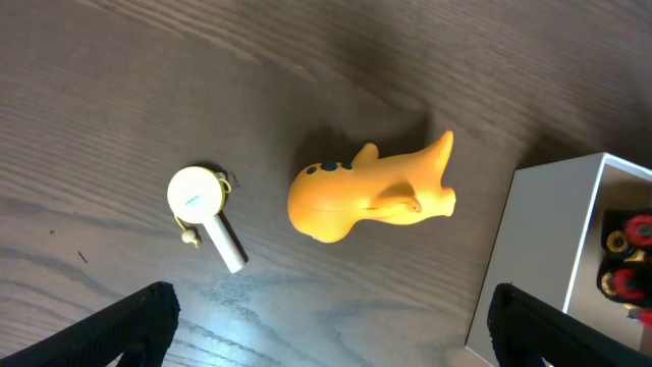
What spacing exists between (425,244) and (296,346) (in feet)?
0.51

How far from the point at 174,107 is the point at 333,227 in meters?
0.19

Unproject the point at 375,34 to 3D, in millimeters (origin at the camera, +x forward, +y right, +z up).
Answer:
(341, 48, 155)

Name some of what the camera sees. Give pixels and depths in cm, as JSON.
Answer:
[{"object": "small white peg", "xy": [198, 195], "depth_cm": 29.1}, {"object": "yellow animal toy", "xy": [367, 192], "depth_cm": 25.6}]

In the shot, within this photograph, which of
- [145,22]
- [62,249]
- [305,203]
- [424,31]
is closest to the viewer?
[305,203]

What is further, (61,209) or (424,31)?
(424,31)

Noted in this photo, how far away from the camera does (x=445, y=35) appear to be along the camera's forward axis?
35.1cm

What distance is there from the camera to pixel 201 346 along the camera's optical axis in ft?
0.96

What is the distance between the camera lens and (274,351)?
300mm

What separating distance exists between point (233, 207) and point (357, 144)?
133mm

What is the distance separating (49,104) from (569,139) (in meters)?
0.52

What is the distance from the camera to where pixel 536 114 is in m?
0.35

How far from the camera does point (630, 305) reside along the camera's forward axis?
0.32 m

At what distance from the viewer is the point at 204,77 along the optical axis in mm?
316

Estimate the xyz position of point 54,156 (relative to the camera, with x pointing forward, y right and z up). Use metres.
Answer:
(0.294, -0.246, 0.025)

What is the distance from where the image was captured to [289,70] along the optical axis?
12.87 inches

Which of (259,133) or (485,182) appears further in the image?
(485,182)

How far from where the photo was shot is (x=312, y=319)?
0.31 m
